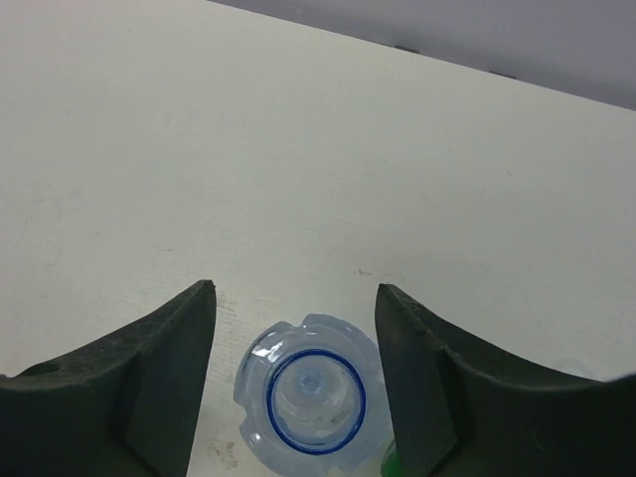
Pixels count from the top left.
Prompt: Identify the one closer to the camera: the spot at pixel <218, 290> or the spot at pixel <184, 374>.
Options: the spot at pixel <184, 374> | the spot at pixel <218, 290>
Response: the spot at pixel <184, 374>

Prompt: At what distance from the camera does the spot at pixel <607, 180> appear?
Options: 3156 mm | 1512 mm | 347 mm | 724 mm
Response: 347 mm

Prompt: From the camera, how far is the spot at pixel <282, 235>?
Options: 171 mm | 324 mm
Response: 324 mm

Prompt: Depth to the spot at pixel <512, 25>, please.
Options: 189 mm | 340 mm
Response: 340 mm

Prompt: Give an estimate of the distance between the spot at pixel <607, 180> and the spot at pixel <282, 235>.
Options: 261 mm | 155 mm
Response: 261 mm

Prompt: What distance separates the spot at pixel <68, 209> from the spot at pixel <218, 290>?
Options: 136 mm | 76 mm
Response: 136 mm

